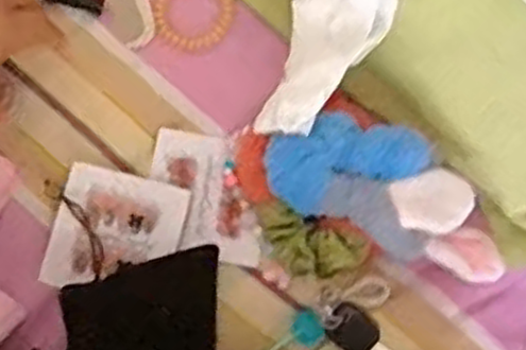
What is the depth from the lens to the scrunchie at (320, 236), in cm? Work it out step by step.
Opposite edges: (256, 215), (372, 248)
Real size parallel to the image plane ≈ 7.4 cm
Size in the image = √((372 − 256)² + (248 − 215)²) = 121 px
Focal length ≈ 810 px
Depth = focal length × real size / size in the image = 810 × 7.4 / 121 = 49.5 cm
